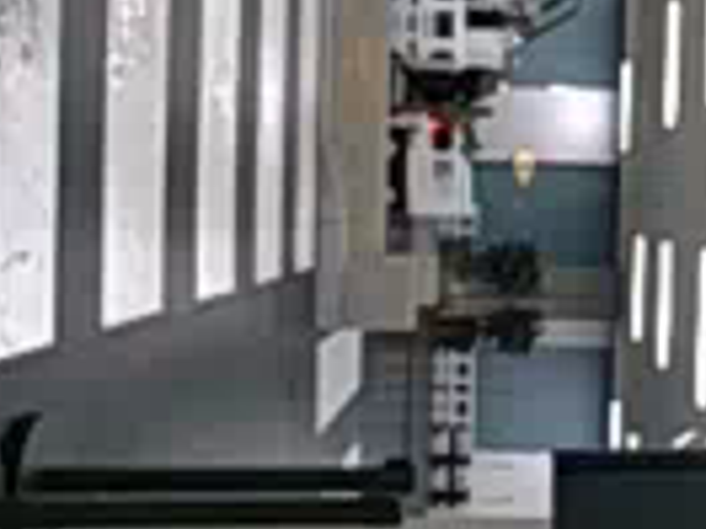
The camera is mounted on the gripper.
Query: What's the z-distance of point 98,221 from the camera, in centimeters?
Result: Looks like 325.5 centimeters.
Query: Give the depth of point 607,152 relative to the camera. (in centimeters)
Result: I'd estimate 1238.0 centimeters.
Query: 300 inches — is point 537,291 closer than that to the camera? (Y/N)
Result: N
